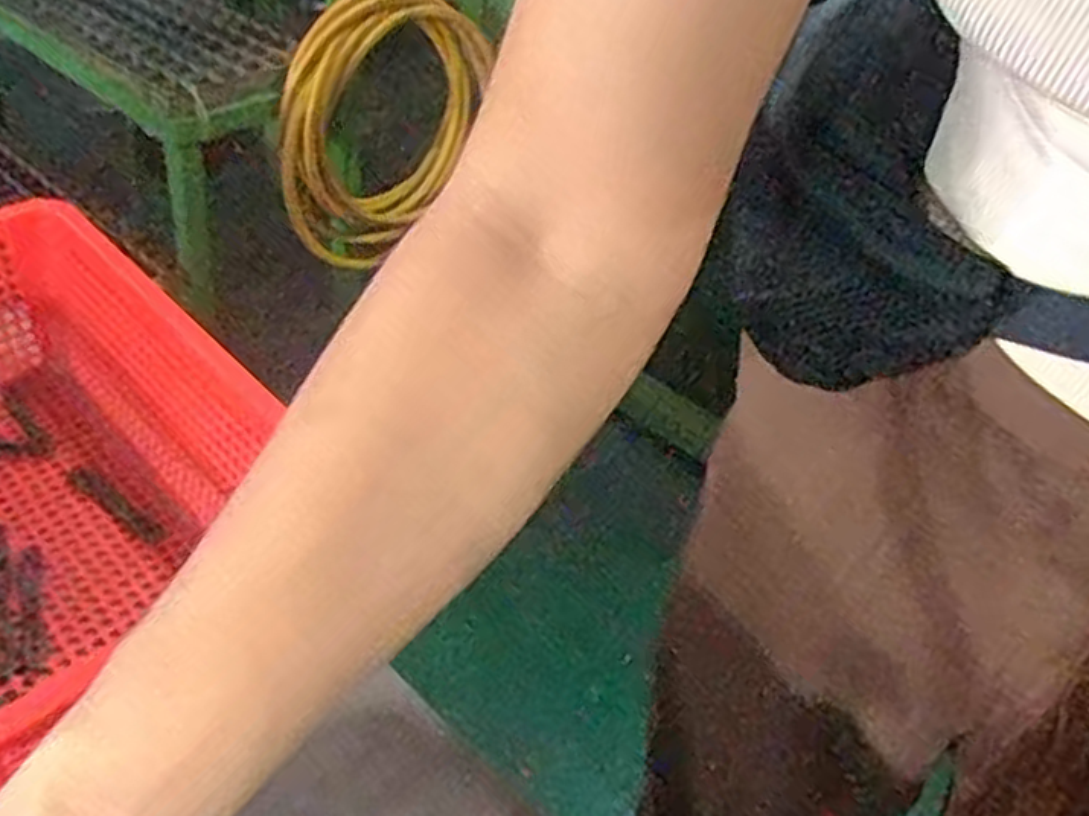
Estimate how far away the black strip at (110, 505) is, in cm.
49.1
